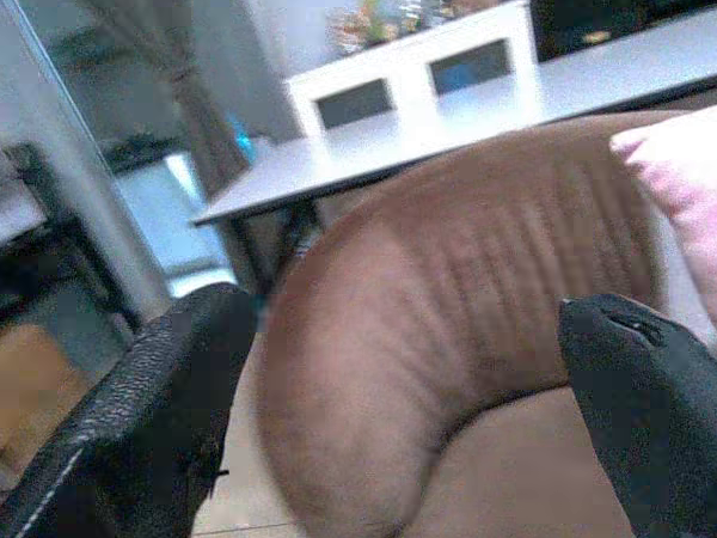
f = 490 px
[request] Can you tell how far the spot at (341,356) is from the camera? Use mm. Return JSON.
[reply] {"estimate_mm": 627}
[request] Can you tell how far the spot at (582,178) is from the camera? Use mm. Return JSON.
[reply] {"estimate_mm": 713}
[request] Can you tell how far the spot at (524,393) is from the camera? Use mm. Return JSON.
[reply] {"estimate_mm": 776}
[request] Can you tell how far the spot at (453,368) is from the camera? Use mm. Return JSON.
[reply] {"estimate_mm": 734}
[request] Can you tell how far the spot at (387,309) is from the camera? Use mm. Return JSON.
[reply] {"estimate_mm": 691}
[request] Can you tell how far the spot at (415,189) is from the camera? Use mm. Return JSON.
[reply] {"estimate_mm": 767}
